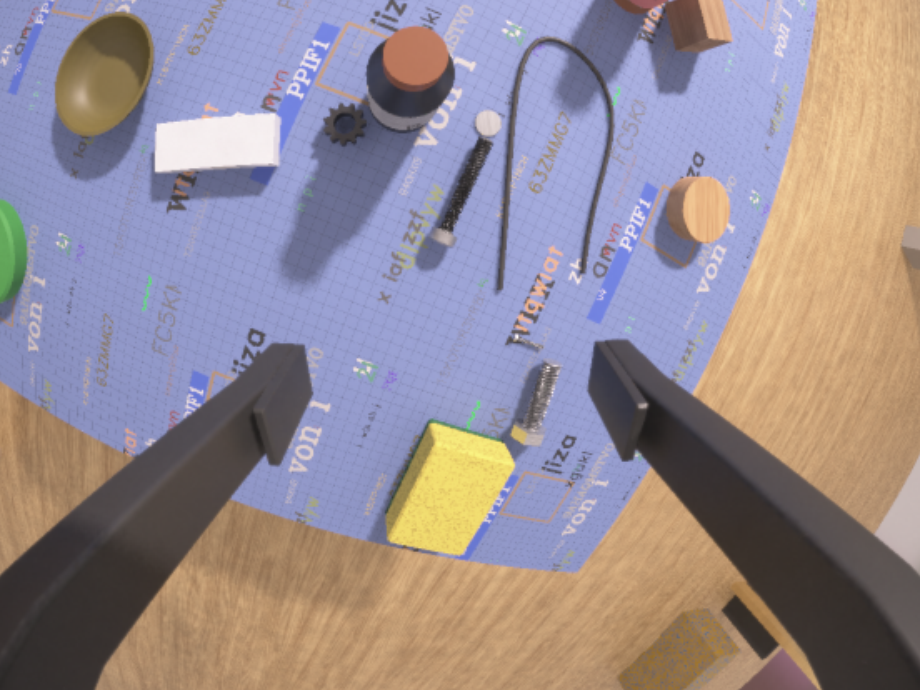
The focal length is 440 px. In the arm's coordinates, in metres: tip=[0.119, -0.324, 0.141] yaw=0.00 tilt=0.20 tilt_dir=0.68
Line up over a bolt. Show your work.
Bolt: at (462, 192)
Going straight down, the gripper lands at: (400, 252)
Offset right in the picture: about 0.041 m
Offset up in the picture: about 0.041 m
Picture right, in the arm's axes = (cos(yaw), sin(yaw)) = (cos(0.00), sin(0.00)) = (1.000, 0.000)
Picture up, in the arm's axes = (-sin(yaw), cos(yaw)) = (0.000, 1.000)
Move = offset right * picture right + offset up * picture up = 0.041 * (1.000, 0.000) + 0.041 * (0.000, 1.000) = (0.041, 0.041) m
Goal = tip + move = (0.119, -0.324) + (0.041, 0.041) = (0.160, -0.283) m
Length of the move = sqrt(0.041^2 + 0.041^2) = 0.058 m
Lined up before moving (within 0.02 m)? 0.058 >= 0.02, so no
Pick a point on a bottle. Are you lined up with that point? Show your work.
Bottle: at (410, 79)
Going straight down, the gripper lands at: (400, 252)
Offset right in the picture: about 0.001 m
Offset up in the picture: about 0.093 m
Picture right, in the arm's axes = (cos(yaw), sin(yaw)) = (cos(0.00), sin(0.00)) = (1.000, 0.000)
Picture up, in the arm's axes = (-sin(yaw), cos(yaw)) = (0.000, 1.000)
Move = offset right * picture right + offset up * picture up = 0.001 * (1.000, 0.000) + 0.093 * (0.000, 1.000) = (0.001, 0.093) m
Goal = tip + move = (0.119, -0.324) + (0.001, 0.093) = (0.120, -0.231) m
Length of the move = sqrt(0.001^2 + 0.093^2) = 0.093 m
Lined up (within 0.02 m)? 0.093 >= 0.02, so no
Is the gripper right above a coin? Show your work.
Coin: at (487, 124)
Going straight down, the gripper lands at: (400, 252)
Offset right in the picture: about 0.061 m
Offset up in the picture: about 0.089 m
Picture right, in the arm's axes = (cos(yaw), sin(yaw)) = (cos(0.00), sin(0.00)) = (1.000, 0.000)
Picture up, in the arm's axes = (-sin(yaw), cos(yaw)) = (0.000, 1.000)
Move = offset right * picture right + offset up * picture up = 0.061 * (1.000, 0.000) + 0.089 * (0.000, 1.000) = (0.061, 0.089) m
Goal = tip + move = (0.119, -0.324) + (0.061, 0.089) = (0.180, -0.235) m
Length of the move = sqrt(0.061^2 + 0.089^2) = 0.108 m
Lined up (within 0.02 m)? 0.108 >= 0.02, so no
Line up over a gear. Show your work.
Gear: at (337, 117)
Going straight down, the gripper lands at: (400, 252)
Offset right in the picture: about -0.040 m
Offset up in the picture: about 0.093 m
Picture right, in the arm's axes = (cos(yaw), sin(yaw)) = (cos(0.00), sin(0.00)) = (1.000, 0.000)
Picture up, in the arm's axes = (-sin(yaw), cos(yaw)) = (0.000, 1.000)
Move = offset right * picture right + offset up * picture up = -0.040 * (1.000, 0.000) + 0.093 * (0.000, 1.000) = (-0.040, 0.093) m
Goal = tip + move = (0.119, -0.324) + (-0.040, 0.093) = (0.079, -0.231) m
Length of the move = sqrt((-0.040)^2 + 0.093^2) = 0.101 m
Lined up before moving (within 0.02 m)? 0.101 >= 0.02, so no
